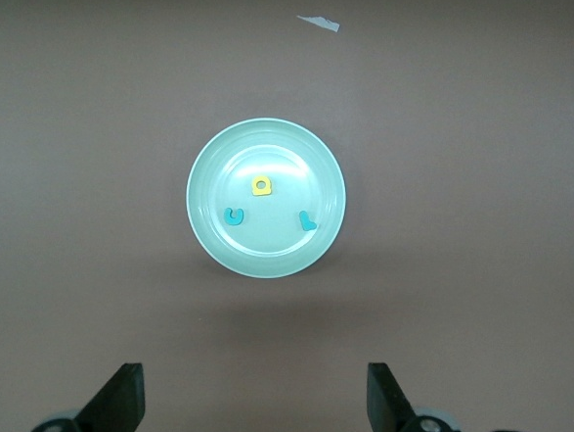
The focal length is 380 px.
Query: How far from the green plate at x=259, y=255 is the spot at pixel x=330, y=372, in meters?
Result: 0.188
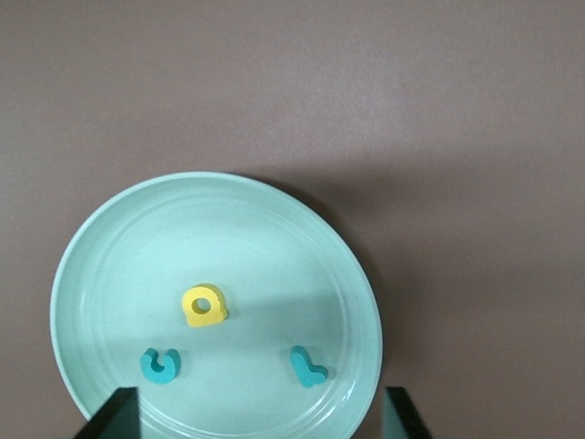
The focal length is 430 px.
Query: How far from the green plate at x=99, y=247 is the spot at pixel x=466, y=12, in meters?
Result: 0.242
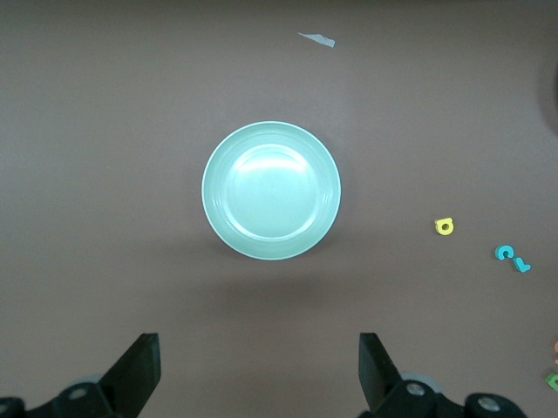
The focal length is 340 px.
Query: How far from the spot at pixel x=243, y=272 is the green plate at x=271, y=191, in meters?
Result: 0.131
